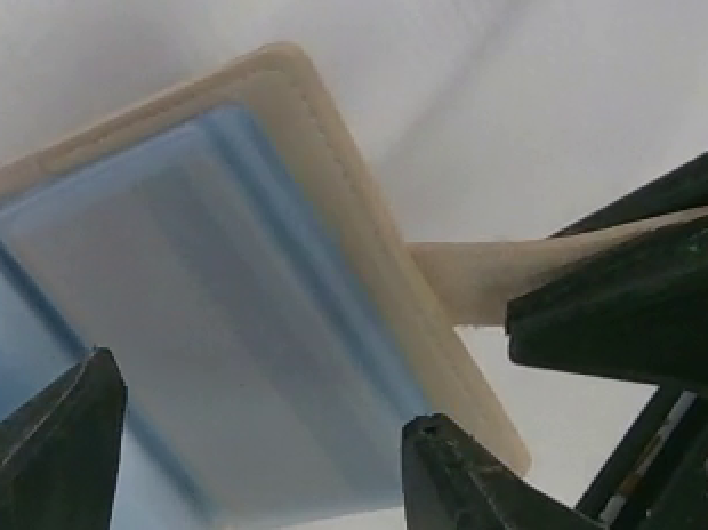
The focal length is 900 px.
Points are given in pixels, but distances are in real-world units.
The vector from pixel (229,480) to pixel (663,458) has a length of 18.3 centimeters.
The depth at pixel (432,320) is 16.0 centimeters.
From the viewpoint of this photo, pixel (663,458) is 32.0 centimeters away.
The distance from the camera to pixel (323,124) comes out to 14.1 centimeters.
